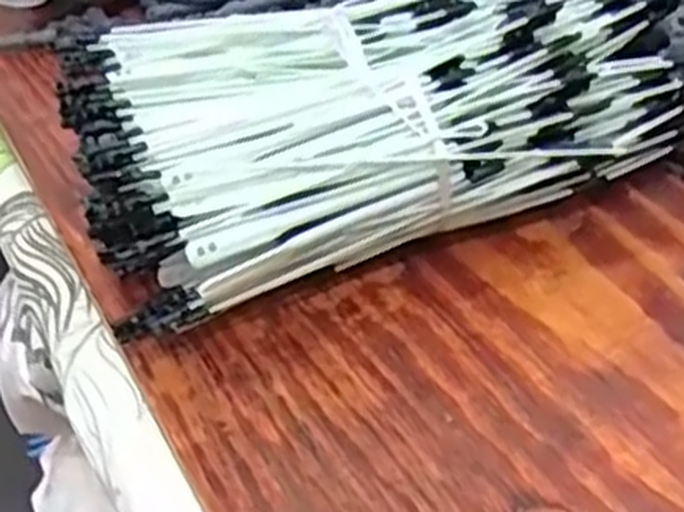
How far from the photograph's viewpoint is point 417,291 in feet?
1.815

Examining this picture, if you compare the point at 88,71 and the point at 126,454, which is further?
the point at 88,71

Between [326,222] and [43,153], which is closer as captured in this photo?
[326,222]

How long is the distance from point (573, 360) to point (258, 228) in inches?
6.56

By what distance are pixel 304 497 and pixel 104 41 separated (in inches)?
12.13

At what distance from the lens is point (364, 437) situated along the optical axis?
47.6cm

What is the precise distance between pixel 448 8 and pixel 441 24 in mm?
21

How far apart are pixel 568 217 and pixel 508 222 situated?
1.45 inches

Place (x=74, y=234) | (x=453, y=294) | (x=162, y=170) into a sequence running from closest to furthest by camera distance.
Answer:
(x=162, y=170) < (x=453, y=294) < (x=74, y=234)

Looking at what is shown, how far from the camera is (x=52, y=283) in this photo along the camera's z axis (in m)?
0.634

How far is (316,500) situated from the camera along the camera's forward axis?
44.7cm

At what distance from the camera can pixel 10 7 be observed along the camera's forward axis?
91.3 cm

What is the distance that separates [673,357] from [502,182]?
125 millimetres

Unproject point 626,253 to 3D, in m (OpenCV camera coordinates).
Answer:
(0.157, -0.001, 0.557)

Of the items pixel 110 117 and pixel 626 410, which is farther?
pixel 110 117

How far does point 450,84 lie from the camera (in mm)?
521

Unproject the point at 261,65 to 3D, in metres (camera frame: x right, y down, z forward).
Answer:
(-0.047, -0.112, 0.600)

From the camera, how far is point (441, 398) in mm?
489

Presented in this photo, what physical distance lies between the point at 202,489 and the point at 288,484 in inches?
1.58

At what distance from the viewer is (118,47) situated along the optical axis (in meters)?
0.611

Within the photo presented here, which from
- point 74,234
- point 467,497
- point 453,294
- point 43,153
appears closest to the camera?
point 467,497

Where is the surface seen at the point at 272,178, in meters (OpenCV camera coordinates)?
(-0.034, -0.038, 0.504)

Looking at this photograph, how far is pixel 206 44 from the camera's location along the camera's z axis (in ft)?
2.017
